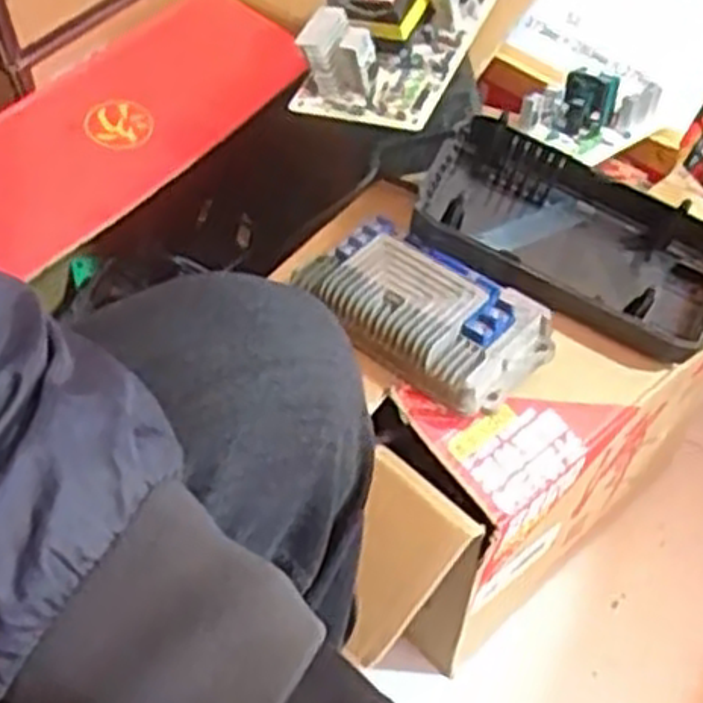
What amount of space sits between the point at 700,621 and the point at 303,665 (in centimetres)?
65.1

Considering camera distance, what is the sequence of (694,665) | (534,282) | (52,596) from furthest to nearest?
(694,665) > (534,282) > (52,596)

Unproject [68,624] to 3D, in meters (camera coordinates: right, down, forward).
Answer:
(-0.084, 0.082, 0.304)

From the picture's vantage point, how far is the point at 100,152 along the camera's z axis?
85.1cm

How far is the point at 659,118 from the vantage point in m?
0.823

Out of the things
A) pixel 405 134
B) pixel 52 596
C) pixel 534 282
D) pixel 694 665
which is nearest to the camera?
pixel 52 596

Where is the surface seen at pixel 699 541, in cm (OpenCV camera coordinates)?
(32.6, 17.8, 90.8)

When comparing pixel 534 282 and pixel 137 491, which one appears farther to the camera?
pixel 534 282

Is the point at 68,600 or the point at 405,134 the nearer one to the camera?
the point at 68,600

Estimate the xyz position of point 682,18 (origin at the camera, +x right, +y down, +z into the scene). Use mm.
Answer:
(282, -283, 830)

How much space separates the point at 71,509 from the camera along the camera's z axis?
30.7cm

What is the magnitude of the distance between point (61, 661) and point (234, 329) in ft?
0.466

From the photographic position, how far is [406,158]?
2.571ft

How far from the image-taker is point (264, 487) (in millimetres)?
386

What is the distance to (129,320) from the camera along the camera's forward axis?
403 mm

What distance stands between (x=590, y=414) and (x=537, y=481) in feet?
0.204

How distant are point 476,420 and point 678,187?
260 mm

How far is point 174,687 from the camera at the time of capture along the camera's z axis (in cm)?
30.2

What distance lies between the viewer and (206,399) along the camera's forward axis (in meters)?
0.380

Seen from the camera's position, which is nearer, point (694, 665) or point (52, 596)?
point (52, 596)

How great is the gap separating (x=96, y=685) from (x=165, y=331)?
0.466ft

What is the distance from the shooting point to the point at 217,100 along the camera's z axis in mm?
852

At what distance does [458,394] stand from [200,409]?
264mm
